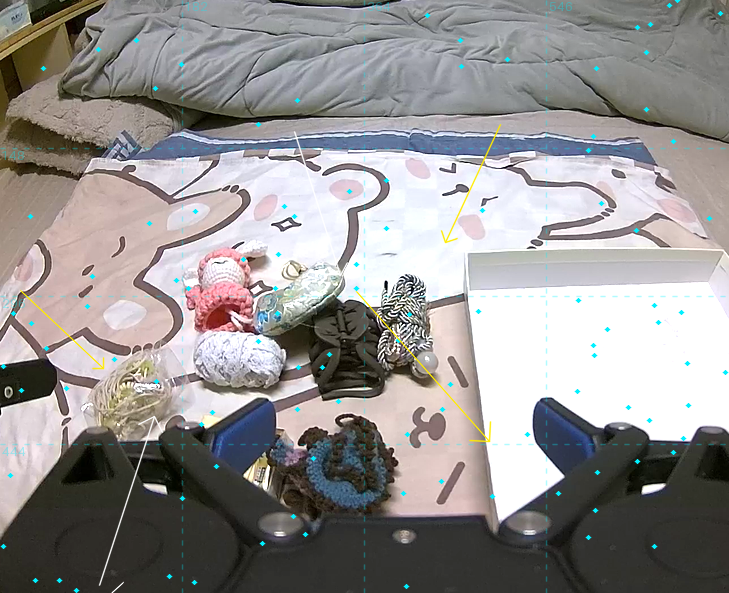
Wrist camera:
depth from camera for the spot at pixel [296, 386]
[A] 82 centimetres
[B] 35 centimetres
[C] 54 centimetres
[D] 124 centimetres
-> [B]
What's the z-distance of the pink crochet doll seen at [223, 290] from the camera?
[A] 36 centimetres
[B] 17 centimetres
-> [A]
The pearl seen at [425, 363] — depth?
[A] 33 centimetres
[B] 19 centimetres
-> [A]
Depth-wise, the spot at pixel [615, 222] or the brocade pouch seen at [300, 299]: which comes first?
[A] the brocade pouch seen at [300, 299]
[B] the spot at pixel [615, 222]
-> [A]
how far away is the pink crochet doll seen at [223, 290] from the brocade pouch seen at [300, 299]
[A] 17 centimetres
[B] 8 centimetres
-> [B]
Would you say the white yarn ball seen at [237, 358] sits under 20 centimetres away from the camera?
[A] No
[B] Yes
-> [A]
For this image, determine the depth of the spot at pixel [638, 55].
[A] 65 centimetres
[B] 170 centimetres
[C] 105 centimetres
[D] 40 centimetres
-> [A]
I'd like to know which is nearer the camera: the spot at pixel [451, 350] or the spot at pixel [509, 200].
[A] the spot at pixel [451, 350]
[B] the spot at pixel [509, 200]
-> [A]
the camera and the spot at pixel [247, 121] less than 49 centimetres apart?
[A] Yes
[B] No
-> [B]
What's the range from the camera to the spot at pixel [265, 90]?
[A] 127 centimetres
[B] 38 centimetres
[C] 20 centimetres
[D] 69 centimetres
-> [D]
